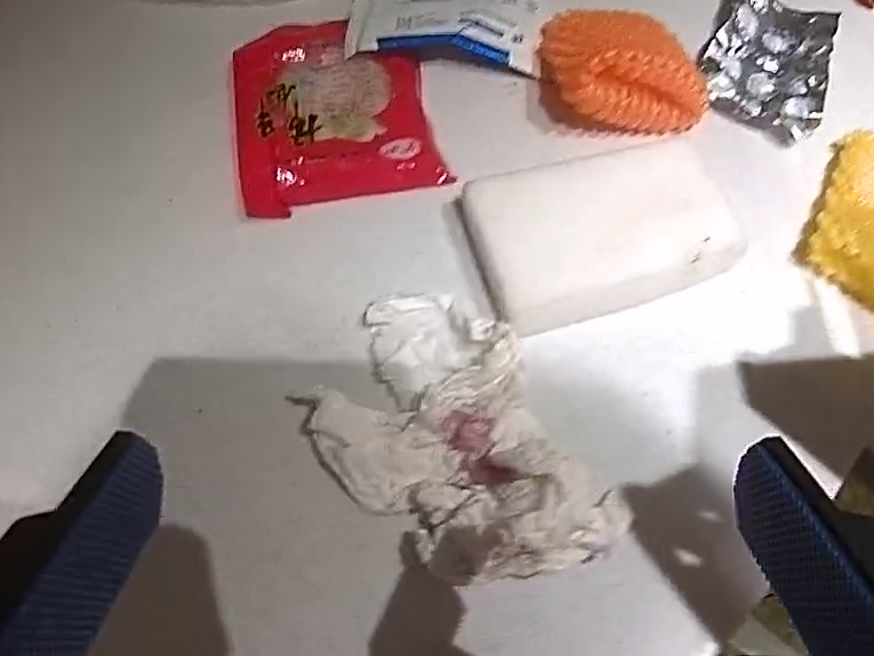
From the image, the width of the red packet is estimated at 9 cm.
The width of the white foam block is 6 cm.
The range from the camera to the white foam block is 26 cm.
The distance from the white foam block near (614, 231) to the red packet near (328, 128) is 13 cm.
